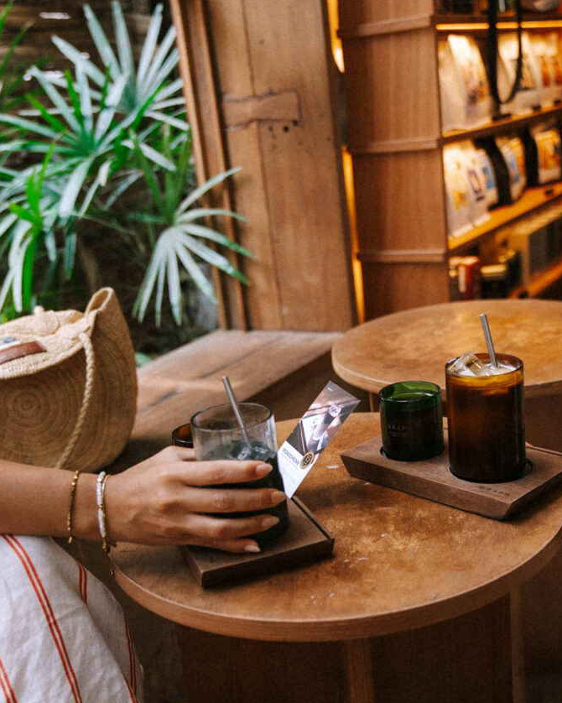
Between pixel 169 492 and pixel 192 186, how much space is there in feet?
8.70

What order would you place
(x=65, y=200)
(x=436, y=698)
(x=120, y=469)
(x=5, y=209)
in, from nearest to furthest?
(x=436, y=698)
(x=120, y=469)
(x=65, y=200)
(x=5, y=209)

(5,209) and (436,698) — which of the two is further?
(5,209)

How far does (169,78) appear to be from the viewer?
11.2 ft

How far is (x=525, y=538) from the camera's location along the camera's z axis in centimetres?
91

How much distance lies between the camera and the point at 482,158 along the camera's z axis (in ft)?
9.77

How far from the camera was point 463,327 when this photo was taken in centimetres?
181

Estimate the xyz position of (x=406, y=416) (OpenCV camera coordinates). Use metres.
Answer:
(0.17, 0.09, 1.07)

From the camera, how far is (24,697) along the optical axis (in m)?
0.92

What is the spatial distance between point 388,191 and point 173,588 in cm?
195

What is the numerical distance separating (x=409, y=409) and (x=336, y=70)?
171cm

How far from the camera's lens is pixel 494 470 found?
99 cm

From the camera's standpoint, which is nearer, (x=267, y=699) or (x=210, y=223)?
(x=267, y=699)

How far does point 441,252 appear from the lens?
2.57m

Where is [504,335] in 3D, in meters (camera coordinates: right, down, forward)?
(0.49, -0.04, 1.72)

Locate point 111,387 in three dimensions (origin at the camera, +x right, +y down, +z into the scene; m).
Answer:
(-0.35, 0.07, 1.67)

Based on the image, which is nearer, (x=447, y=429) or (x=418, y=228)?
(x=447, y=429)

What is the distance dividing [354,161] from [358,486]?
1.76 meters

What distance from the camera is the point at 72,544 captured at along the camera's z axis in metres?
1.65

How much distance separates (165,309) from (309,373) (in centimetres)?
133

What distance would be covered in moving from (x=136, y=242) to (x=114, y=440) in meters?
1.88

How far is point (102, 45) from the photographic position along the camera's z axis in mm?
2647

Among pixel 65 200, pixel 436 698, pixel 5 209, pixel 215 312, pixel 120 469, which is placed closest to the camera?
pixel 436 698
